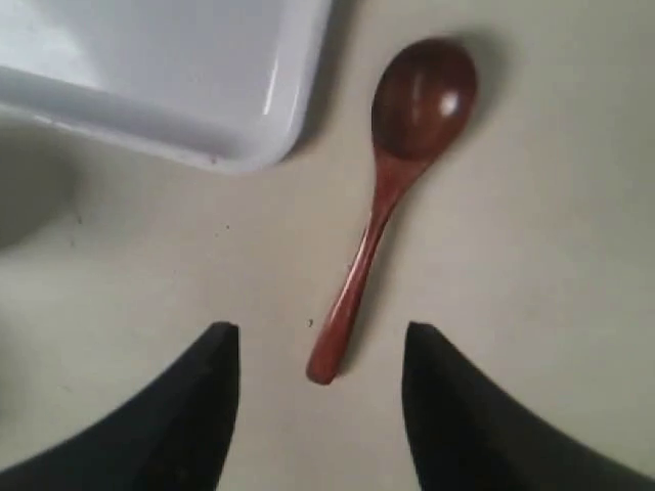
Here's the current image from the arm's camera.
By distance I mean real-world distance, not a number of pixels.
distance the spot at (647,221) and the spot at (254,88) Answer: 18.1 centimeters
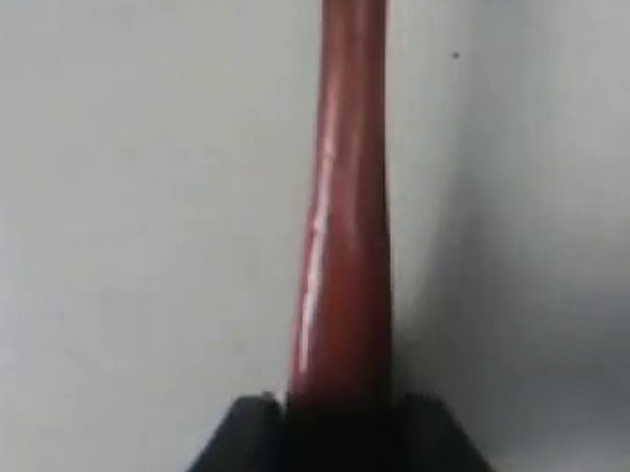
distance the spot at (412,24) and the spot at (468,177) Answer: 2.4 centimeters
